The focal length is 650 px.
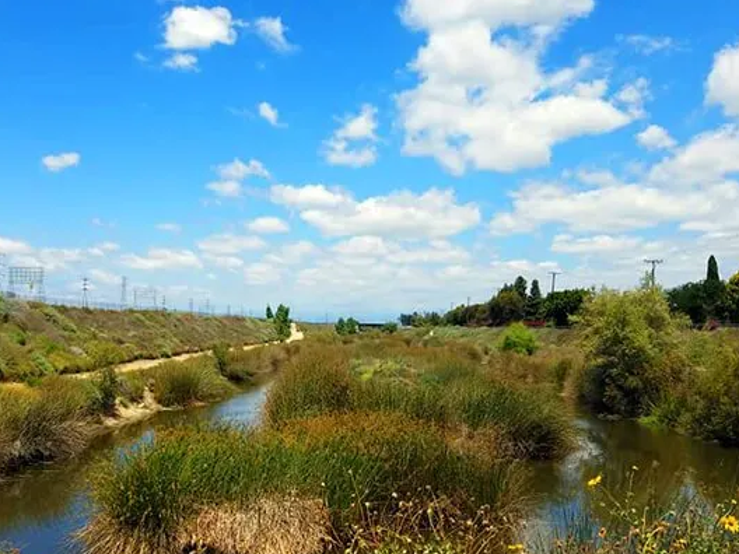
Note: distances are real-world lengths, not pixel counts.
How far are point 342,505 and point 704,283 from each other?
67.5 meters

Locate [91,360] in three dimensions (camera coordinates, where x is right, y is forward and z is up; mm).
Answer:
(-13945, 31835, -4199)

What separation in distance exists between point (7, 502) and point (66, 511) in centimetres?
140

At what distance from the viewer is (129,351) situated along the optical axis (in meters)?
39.4

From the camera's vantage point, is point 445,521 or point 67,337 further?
point 67,337

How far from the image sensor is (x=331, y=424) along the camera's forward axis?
38.2 feet

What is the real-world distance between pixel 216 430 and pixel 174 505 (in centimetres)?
281

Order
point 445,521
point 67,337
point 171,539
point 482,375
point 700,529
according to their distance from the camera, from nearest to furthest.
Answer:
1. point 700,529
2. point 171,539
3. point 445,521
4. point 482,375
5. point 67,337

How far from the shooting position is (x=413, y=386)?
1693cm

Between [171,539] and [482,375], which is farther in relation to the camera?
[482,375]

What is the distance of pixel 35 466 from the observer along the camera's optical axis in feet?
46.2

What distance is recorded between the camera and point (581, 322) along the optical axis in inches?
1144

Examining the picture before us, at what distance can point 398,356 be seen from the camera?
1075 inches

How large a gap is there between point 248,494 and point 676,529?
18.6ft

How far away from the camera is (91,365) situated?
1207 inches

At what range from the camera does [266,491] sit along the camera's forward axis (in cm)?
909

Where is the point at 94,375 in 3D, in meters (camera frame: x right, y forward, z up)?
(-10.06, 23.19, -3.62)

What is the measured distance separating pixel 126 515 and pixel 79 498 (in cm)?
373

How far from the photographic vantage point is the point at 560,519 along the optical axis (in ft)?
35.0

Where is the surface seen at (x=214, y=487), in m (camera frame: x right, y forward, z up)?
(-2.20, 9.01, -3.00)

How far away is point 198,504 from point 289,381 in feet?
26.3

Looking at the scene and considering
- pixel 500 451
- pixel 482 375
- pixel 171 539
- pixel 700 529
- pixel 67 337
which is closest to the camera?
pixel 700 529

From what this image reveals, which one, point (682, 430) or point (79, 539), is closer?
point (79, 539)
